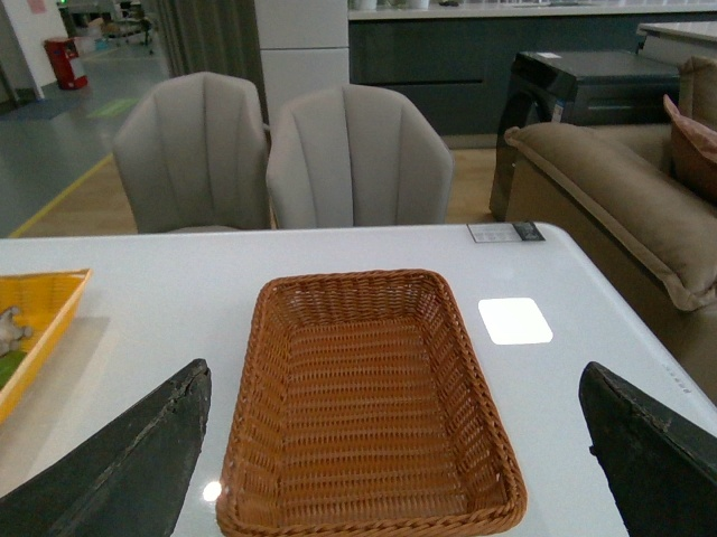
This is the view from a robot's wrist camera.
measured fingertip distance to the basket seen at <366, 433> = 39 cm
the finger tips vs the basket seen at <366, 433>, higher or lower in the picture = higher
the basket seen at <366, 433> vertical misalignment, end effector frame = down 31 cm
